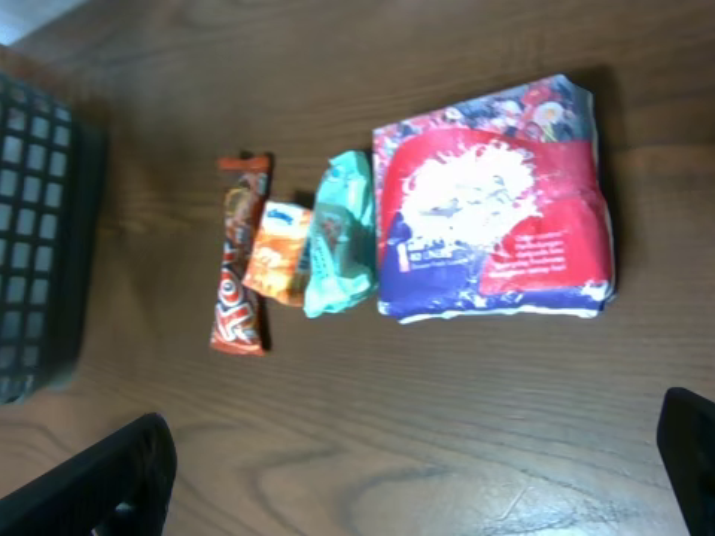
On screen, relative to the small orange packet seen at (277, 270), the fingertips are lower.
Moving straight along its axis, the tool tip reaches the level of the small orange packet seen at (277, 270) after 26 cm.
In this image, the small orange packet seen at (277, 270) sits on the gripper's left.
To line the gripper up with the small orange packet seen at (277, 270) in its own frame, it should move 9 cm to the left and 8 cm down.
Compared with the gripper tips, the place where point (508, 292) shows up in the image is higher.
